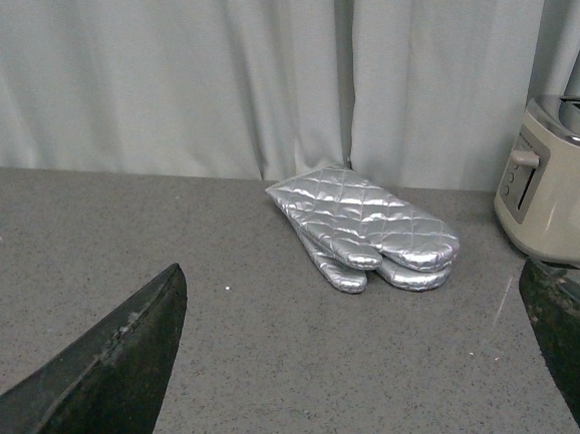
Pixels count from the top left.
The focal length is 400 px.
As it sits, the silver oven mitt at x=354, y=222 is two inches tall.
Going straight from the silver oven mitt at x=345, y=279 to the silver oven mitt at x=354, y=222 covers four inches.
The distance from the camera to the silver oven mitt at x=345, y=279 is nineteen inches.
